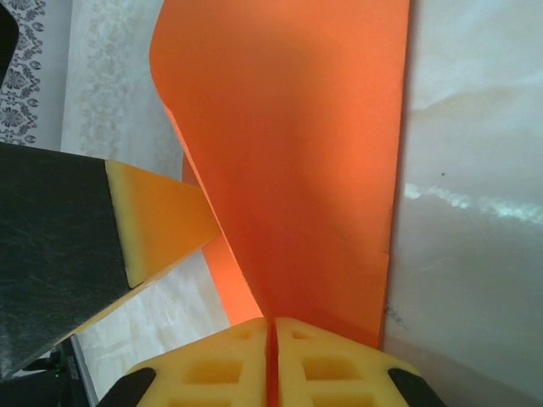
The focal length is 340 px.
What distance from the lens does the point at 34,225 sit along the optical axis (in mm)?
74

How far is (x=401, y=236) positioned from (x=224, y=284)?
0.248ft

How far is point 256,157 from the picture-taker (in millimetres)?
104

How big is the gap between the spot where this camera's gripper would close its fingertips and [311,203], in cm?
3.8

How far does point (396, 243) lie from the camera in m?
0.08

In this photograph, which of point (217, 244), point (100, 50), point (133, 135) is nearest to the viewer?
point (217, 244)

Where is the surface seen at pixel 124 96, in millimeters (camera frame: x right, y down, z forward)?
(-116, -87, 261)

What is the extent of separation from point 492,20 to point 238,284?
104 millimetres

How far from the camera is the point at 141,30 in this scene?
23.7 cm

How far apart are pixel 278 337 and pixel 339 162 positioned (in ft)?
0.15

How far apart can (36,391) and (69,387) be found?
3.1 cm

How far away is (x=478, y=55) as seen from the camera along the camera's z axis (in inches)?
2.68

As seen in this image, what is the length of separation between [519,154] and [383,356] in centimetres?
4.7

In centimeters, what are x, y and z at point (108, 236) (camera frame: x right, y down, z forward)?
(-3.9, 0.7, 8.0)

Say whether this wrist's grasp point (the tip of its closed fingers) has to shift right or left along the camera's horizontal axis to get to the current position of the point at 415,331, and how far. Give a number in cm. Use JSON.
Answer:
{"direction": "right", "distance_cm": 3.2}

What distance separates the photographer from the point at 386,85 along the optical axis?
0.08 m

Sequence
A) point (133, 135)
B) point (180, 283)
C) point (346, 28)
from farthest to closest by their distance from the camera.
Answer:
point (133, 135)
point (180, 283)
point (346, 28)

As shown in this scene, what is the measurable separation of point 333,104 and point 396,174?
2.7cm

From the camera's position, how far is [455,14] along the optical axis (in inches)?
2.84

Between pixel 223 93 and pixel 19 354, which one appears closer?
pixel 19 354

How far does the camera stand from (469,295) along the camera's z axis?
67mm

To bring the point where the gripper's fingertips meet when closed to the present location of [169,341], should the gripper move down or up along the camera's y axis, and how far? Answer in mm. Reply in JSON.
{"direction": "down", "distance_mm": 36}

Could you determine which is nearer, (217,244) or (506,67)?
(506,67)

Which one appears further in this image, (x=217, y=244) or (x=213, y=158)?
(x=217, y=244)

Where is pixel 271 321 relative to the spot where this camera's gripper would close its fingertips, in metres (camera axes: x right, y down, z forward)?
(-0.001, -0.004, -0.003)

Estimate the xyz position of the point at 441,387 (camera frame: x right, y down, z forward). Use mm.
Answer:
(36, 38, 70)

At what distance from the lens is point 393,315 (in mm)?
79
